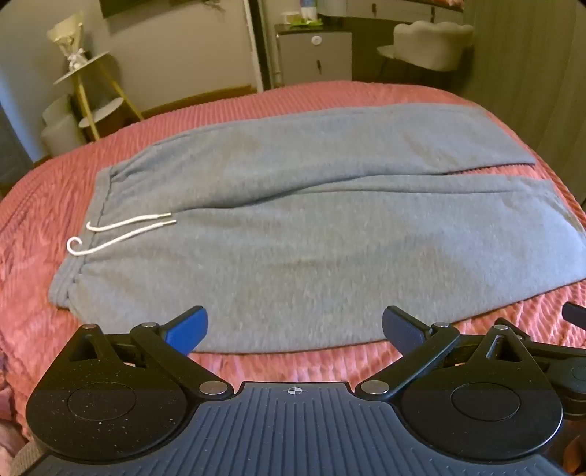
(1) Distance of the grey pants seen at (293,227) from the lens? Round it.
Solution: around 39 cm
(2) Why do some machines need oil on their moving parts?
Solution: Oil reduces friction, so the parts move smoothly and wear out more slowly.
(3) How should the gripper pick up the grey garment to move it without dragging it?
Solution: Pinch a good fold of the fabric firmly, then lift it straight up before moving it.
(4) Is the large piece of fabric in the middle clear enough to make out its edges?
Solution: Yes, its edges are easy to make out.
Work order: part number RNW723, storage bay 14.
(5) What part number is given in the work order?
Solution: The part number is RNW723.
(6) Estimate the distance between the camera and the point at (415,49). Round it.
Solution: around 113 cm
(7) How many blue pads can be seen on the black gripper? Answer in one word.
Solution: Two
